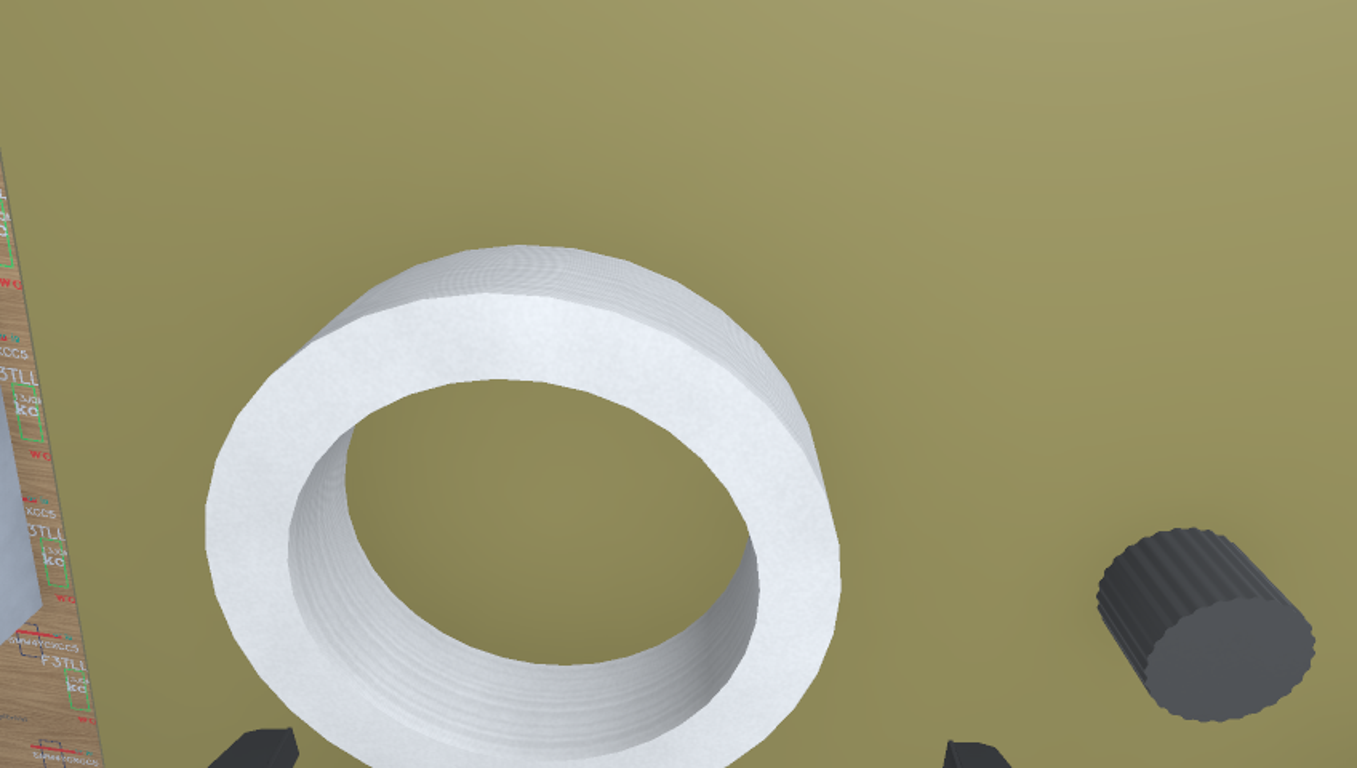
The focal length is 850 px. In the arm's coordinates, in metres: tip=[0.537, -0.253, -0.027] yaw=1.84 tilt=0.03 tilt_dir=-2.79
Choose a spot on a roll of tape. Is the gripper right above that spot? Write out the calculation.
Roll of tape: pixel (445, 684)
Going straight down, the gripper lands at: (641, 533)
Offset right in the picture ~ -0.037 m
Offset up in the picture ~ -0.028 m
Picture right, in the arm's axes = (cos(yaw), sin(yaw)) = (cos(1.84), sin(1.84)) = (-0.266, 0.964)
Picture up, in the arm's axes = (-sin(yaw), cos(yaw)) = (-0.964, -0.266)
Move = offset right * picture right + offset up * picture up = -0.037 * (-0.266, 0.964) + (-0.028) * (-0.964, -0.266) = (0.037, -0.028) m
New position = tip + move = (0.537, -0.253) + (0.037, -0.028) = (0.574, -0.281) m
Distance to move = sqrt(0.037**2 + (-0.028)**2) = 0.046 m
Lined up (within 0.02 m)? 0.046 >= 0.02, so no
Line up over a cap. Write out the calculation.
Cap: pixel (1204, 626)
Going straight down, the gripper lands at: (641, 533)
Offset right in the picture ~ 0.096 m
Offset up in the picture ~ -0.003 m
Picture right, in the arm's axes = (cos(yaw), sin(yaw)) = (cos(1.84), sin(1.84)) = (-0.266, 0.964)
Picture up, in the arm's axes = (-sin(yaw), cos(yaw)) = (-0.964, -0.266)
Move = offset right * picture right + offset up * picture up = 0.096 * (-0.266, 0.964) + (-0.003) * (-0.964, -0.266) = (-0.023, 0.093) m
New position = tip + move = (0.537, -0.253) + (-0.023, 0.093) = (0.514, -0.160) m
Distance to move = sqrt((-0.023)**2 + 0.093**2) = 0.096 m
Lined up before the move (within 0.02 m)? 0.096 >= 0.02, so no
